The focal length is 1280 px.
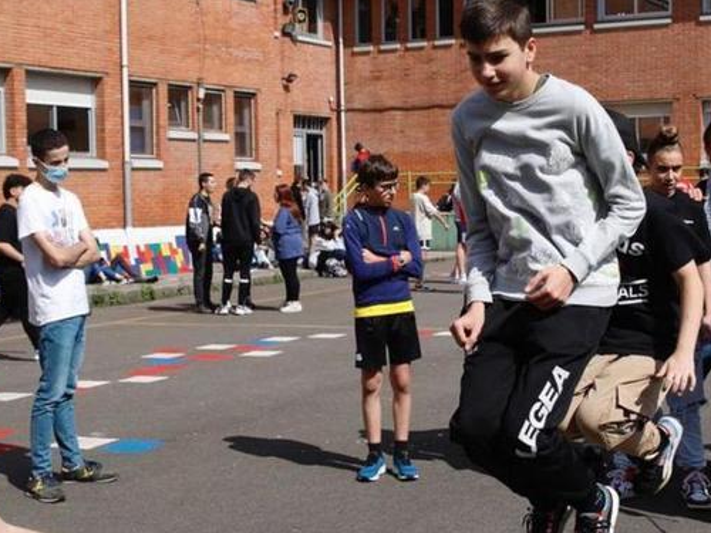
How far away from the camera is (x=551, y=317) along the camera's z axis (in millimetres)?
4829

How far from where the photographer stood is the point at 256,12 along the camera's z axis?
102 ft

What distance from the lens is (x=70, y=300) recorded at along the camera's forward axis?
24.6 feet

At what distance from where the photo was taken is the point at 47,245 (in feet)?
24.3

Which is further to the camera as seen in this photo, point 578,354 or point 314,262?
point 314,262

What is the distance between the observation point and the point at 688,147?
32165mm

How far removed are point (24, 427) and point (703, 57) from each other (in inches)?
1003

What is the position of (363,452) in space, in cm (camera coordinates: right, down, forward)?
(5, 124, 854)

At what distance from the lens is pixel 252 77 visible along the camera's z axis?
102 feet

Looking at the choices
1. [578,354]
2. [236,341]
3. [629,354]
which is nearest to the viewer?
[578,354]

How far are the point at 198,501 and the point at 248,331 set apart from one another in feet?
30.5

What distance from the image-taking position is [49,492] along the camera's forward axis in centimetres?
729

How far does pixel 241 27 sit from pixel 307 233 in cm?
538

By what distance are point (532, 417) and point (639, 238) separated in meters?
1.90

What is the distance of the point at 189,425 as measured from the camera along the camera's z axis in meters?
9.72

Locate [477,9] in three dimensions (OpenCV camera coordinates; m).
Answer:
(0.44, -0.93, 4.61)

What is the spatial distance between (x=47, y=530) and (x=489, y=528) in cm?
228

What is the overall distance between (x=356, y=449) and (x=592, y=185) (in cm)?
420

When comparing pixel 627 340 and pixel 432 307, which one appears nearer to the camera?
pixel 627 340

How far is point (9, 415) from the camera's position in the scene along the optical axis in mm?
10396

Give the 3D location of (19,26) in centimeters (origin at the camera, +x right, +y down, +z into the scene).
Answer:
(-620, -443, 2382)

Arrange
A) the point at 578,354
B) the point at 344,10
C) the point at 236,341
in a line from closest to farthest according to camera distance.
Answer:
the point at 578,354, the point at 236,341, the point at 344,10
